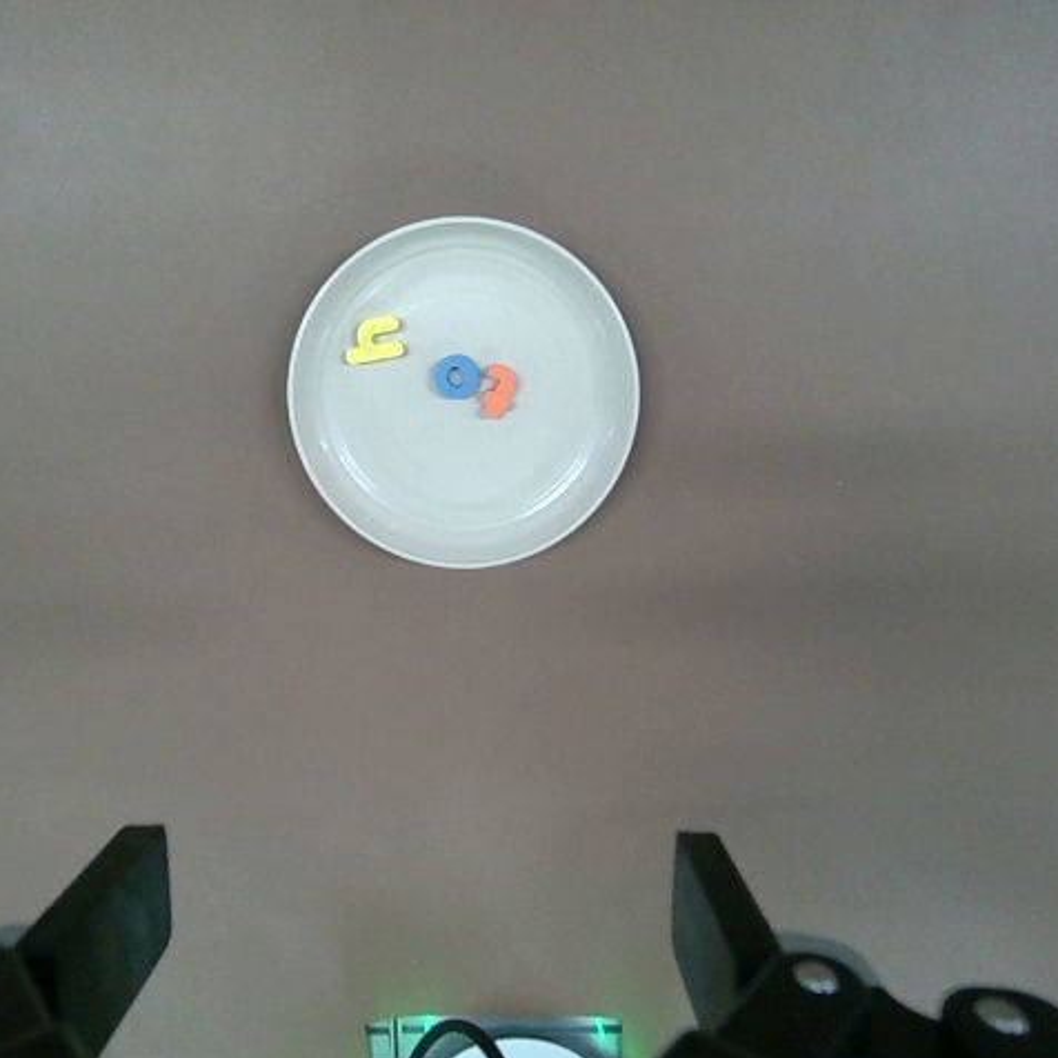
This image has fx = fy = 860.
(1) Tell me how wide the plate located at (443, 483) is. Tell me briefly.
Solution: 0.198 m wide.
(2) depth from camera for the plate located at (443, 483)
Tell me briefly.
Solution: Close to 0.518 m.
